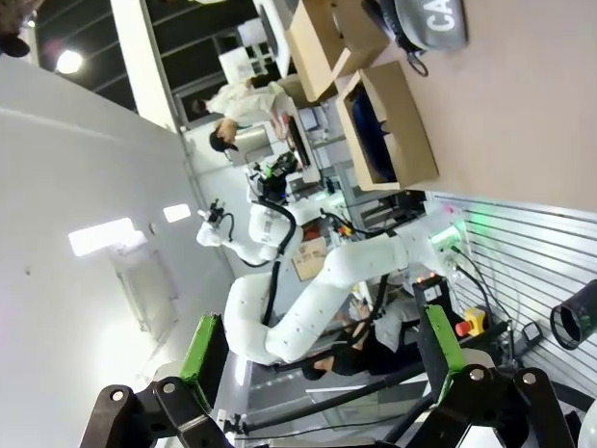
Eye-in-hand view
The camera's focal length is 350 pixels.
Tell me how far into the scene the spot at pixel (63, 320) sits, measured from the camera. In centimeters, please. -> 179.5cm.
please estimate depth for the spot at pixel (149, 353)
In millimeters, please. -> 2672mm.
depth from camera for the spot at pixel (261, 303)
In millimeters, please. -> 1040mm.
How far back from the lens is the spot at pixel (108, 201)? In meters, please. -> 2.889m.
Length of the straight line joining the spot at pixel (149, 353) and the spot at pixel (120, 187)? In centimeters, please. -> 165.2cm.
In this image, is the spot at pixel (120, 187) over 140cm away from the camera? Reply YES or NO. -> YES.
